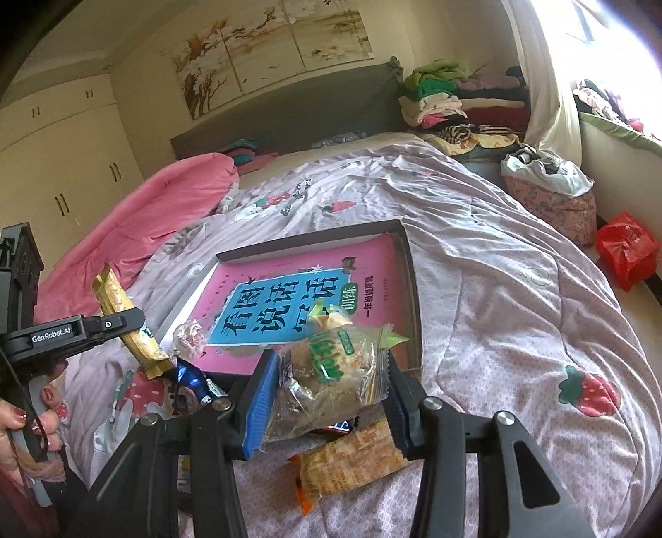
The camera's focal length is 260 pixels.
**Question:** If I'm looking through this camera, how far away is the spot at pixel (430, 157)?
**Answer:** Its depth is about 24.8in.

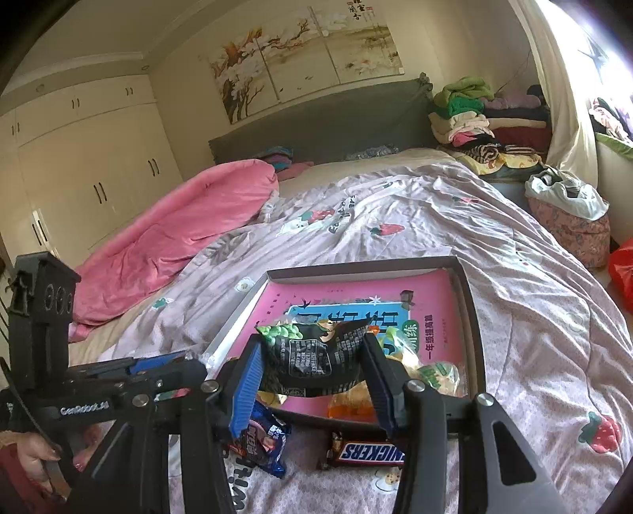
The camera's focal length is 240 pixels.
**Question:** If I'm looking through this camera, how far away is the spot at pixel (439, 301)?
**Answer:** Its depth is about 10.5in.

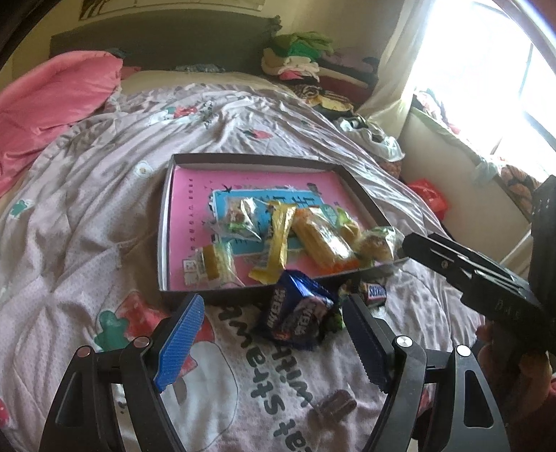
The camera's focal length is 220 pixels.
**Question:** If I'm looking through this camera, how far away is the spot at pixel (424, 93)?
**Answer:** Its depth is about 55.5in.

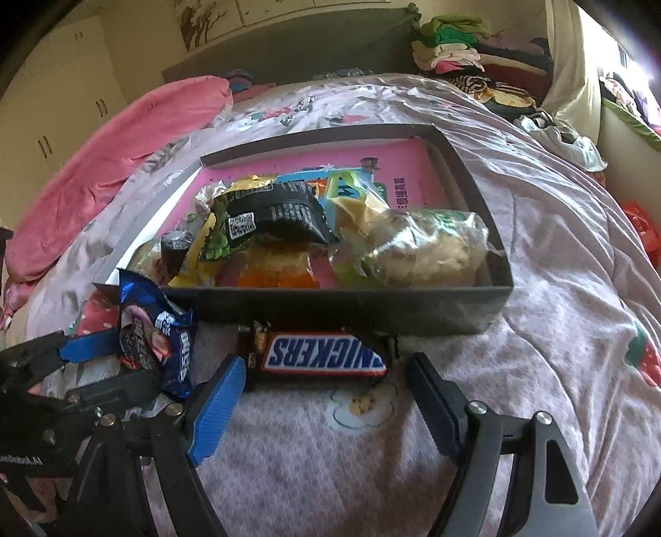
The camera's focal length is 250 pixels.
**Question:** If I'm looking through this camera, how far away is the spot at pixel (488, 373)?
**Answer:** Its depth is about 3.9in.

